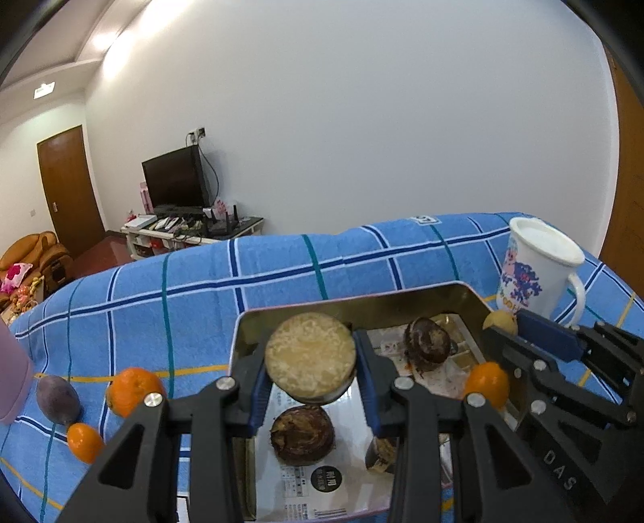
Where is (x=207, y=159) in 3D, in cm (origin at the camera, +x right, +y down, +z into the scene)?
(-75.2, -81.0, 146.1)

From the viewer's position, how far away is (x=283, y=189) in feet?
4.461

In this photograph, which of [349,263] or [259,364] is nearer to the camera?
[259,364]

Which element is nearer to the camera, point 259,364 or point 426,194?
point 259,364

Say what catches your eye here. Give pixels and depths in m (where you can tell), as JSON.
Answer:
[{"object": "purple fruit", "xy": [56, 397]}, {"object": "halved brown fruit", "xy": [311, 358], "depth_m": 0.089}, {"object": "pink bottle", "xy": [12, 382]}, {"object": "metal tin", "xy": [358, 302], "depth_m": 0.195}]

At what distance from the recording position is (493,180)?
2.758ft

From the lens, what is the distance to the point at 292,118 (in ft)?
3.629

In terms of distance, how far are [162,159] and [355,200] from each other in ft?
4.783

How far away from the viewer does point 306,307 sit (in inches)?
7.46

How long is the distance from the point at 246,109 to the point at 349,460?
1.567 m

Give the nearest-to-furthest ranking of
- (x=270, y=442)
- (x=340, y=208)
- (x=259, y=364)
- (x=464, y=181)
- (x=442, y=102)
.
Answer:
(x=259, y=364) → (x=270, y=442) → (x=442, y=102) → (x=464, y=181) → (x=340, y=208)

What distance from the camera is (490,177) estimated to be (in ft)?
2.760

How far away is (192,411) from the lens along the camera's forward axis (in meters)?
0.065

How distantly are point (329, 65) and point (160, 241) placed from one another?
1717mm

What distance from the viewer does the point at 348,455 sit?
12.8cm

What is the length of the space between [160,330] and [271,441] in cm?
15.5

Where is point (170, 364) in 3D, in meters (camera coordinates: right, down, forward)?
(-0.135, 0.083, 0.190)

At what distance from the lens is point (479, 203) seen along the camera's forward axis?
0.931 m
